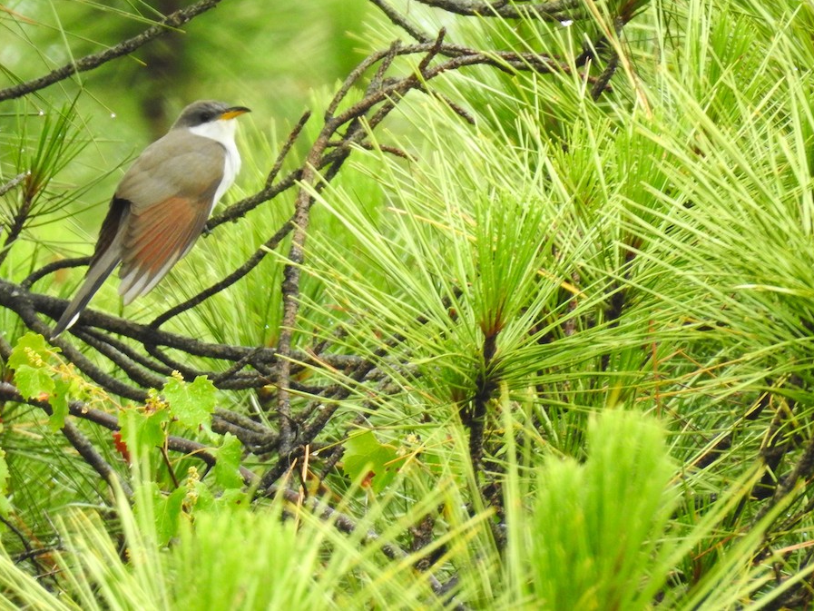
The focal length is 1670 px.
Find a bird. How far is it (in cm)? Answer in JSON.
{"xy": [161, 204], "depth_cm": 145.6}
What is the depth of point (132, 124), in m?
1.913
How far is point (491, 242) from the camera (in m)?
0.832
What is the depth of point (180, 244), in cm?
140.9
